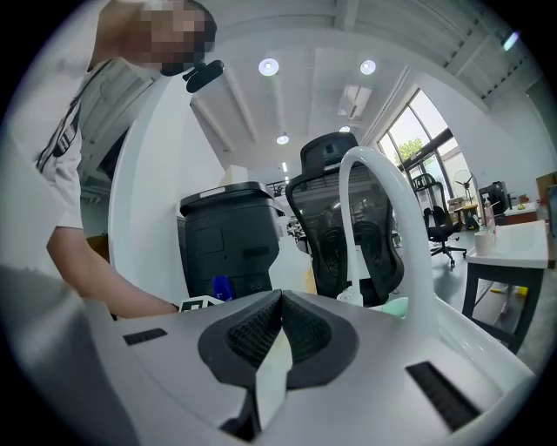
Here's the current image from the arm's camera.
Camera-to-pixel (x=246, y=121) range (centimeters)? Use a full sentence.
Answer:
Looking through the camera, pixel (x=246, y=121) is about 474 centimetres away.
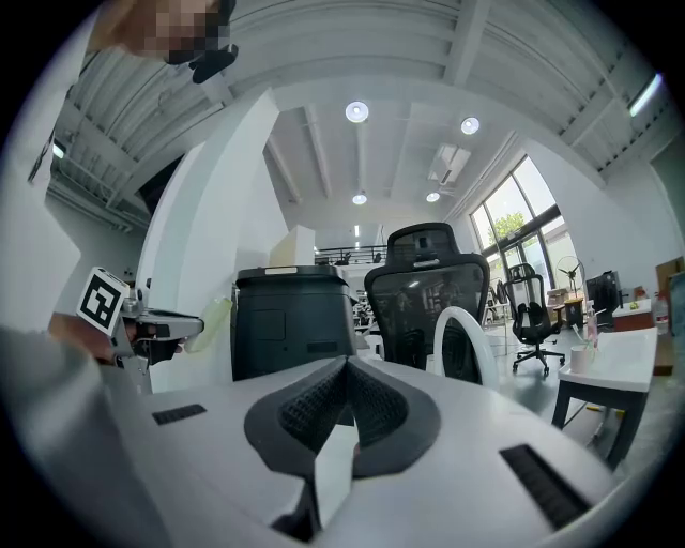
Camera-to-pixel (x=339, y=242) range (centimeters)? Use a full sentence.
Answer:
Looking through the camera, pixel (x=339, y=242) is about 701 centimetres away.
